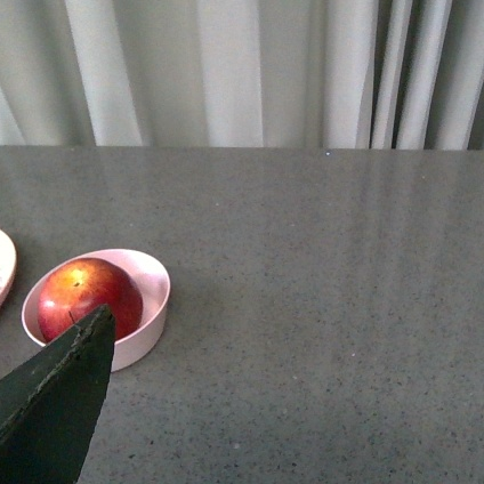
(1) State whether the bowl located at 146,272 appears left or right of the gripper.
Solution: left
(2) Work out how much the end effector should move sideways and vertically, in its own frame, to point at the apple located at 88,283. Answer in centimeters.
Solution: left 14.7 centimeters / down 15.4 centimeters
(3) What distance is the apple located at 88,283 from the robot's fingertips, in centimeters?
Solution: about 29.5 centimeters
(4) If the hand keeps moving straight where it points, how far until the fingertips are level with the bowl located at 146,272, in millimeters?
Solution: about 270 millimeters
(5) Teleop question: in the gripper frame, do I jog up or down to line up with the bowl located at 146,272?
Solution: down
